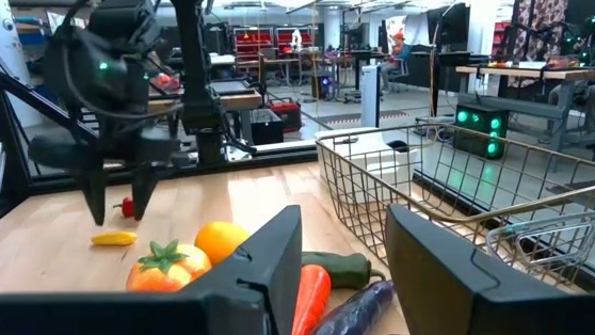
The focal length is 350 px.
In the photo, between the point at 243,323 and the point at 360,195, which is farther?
the point at 360,195

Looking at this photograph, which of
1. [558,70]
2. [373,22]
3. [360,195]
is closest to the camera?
[360,195]

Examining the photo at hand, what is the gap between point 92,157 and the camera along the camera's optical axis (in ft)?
1.355

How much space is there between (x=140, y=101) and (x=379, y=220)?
0.375 m

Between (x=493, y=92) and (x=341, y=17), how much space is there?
2.495 metres

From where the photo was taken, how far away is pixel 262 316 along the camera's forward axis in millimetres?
58

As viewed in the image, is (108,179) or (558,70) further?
(558,70)

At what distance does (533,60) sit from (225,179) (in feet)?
11.593

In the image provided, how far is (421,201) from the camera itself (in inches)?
24.01

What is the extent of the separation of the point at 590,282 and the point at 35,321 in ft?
1.598

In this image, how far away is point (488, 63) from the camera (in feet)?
10.998

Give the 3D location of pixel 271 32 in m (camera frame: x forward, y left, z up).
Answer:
(4.966, 0.369, 1.929)

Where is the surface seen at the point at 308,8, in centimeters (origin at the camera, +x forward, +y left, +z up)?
(499.3, -16.6, 230.5)

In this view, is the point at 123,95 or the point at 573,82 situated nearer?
the point at 123,95

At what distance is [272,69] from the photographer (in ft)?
16.548

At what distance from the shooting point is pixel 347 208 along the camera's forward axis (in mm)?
595

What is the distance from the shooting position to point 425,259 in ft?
0.245

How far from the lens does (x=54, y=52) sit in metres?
0.362

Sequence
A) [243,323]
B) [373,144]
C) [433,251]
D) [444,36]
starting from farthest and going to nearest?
[444,36] → [373,144] → [433,251] → [243,323]

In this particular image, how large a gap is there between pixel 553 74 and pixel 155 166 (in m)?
2.984

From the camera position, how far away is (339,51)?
511.2 centimetres

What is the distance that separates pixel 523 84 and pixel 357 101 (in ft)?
7.737

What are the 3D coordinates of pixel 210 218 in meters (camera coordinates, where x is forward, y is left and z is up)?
(0.625, 0.154, -0.090)
